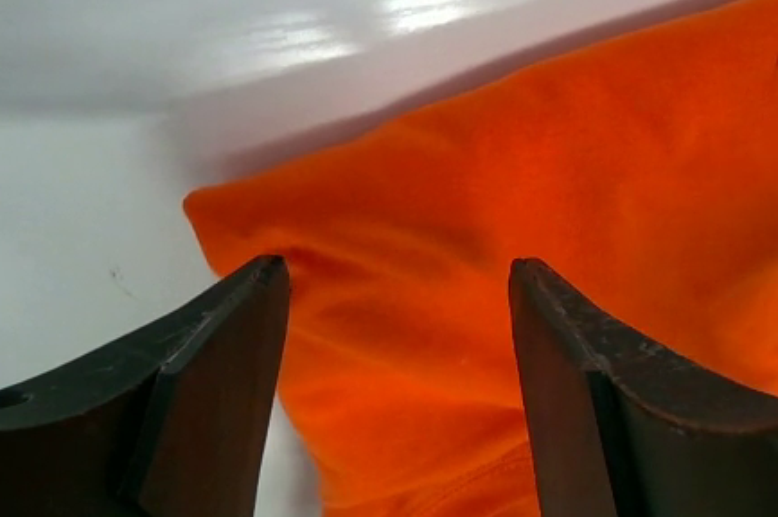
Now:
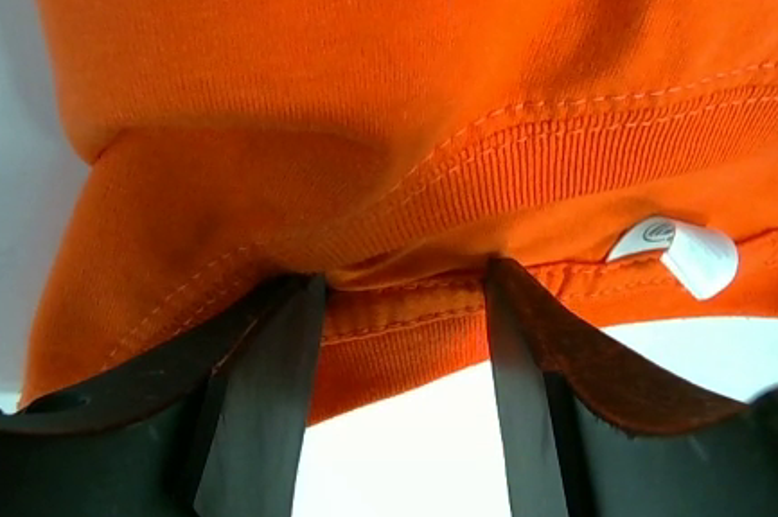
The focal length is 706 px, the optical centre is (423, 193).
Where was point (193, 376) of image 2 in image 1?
on the gripper
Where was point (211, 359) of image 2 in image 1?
on the gripper
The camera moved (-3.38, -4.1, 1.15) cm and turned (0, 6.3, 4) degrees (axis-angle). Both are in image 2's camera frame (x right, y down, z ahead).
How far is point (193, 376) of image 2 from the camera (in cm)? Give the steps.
Same point in image 1: it moves with the camera, so can't triangulate
Depth ≈ 8.3 cm
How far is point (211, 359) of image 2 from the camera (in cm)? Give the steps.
Same point in image 1: it moves with the camera, so can't triangulate
Depth ≈ 8.9 cm
